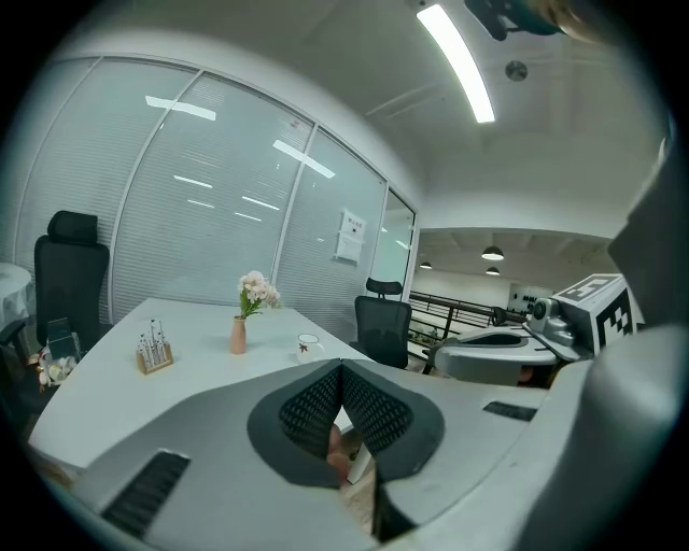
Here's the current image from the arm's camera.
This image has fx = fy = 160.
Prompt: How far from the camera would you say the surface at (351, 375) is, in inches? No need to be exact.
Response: about 3 in

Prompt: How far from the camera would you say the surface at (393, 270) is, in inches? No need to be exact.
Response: about 91 in

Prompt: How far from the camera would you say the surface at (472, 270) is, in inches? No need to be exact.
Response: about 135 in

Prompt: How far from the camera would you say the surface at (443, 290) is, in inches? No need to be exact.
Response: about 157 in

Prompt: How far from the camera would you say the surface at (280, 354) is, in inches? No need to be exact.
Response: about 23 in

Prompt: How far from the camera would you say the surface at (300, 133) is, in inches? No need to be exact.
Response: about 44 in

